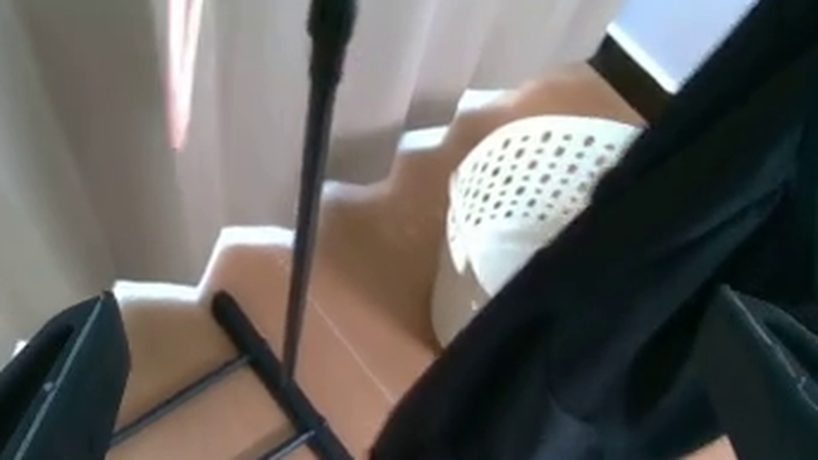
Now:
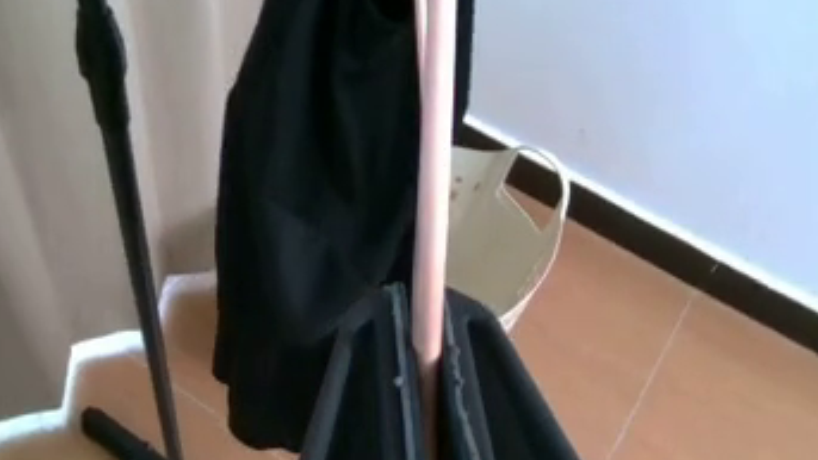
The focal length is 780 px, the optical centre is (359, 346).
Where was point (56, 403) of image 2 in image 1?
[193, 281]
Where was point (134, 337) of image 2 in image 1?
[285, 236]
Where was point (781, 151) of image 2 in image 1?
out of view
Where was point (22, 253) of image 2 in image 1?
[202, 140]
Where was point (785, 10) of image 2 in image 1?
out of view
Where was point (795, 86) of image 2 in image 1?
out of view
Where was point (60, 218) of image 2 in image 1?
[245, 112]
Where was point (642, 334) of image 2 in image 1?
hidden
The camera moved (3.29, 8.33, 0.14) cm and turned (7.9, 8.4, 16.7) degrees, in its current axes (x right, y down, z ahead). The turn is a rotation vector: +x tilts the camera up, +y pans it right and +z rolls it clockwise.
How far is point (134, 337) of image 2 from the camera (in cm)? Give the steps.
Match in image 1: (285, 236)
Lens distortion: small
With the camera's turn undone = (285, 236) rotated by (-7.9, -8.4, -16.7) degrees = (156, 385)
Shift in y = 385 - 337 = 48 px
Pixels from centre = 385 - 346 = 39 px
Depth = (focal length * move down - pixels from centre * move ahead) / shift = (780 * 8.33 - 39 * 0.14) / 48 = (6497.4 - 5.46) / 48 = 6491.94 / 48 = 135.2 cm
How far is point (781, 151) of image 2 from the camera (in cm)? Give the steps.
Match in image 1: out of view, so can't triangulate
Estimated depth ~ 129.6 cm
